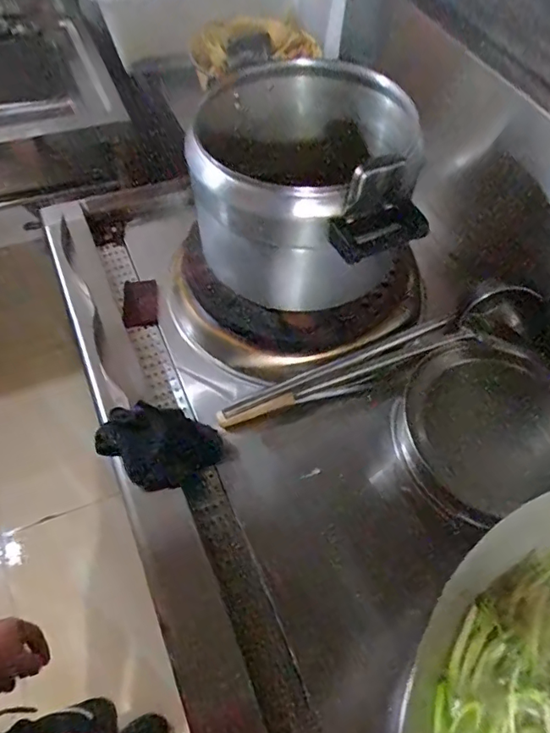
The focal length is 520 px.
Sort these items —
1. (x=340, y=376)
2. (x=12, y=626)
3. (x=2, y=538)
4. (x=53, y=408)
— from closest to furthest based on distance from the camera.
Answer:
1. (x=12, y=626)
2. (x=340, y=376)
3. (x=2, y=538)
4. (x=53, y=408)

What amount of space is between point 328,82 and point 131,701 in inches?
61.19

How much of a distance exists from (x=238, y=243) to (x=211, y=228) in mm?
58

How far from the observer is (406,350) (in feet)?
2.890

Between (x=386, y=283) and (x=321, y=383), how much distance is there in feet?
0.677

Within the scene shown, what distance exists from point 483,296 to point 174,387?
0.538 meters

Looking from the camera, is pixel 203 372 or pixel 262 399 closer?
pixel 262 399

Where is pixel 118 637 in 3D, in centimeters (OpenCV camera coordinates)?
(-43.7, 75.5, 144.2)

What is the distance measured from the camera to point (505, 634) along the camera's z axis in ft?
1.683

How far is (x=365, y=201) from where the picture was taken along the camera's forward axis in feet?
2.189

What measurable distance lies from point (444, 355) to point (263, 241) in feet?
1.205

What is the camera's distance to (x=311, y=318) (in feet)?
2.804

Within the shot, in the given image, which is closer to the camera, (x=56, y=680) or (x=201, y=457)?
(x=201, y=457)

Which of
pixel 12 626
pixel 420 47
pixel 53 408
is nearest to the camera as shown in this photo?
pixel 12 626

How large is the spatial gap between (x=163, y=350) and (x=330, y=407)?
12.02 inches

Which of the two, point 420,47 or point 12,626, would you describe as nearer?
point 12,626

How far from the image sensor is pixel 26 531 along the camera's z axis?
4.618 ft

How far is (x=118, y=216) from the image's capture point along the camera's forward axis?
1052mm

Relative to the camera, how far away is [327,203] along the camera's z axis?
0.697m

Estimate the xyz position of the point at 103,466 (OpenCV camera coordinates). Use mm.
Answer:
(-675, 395, 2040)

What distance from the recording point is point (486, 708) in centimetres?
47.5

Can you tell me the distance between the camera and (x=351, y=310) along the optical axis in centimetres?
87.3

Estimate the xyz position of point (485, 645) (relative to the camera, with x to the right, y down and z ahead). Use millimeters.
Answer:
(205, 272, 505)
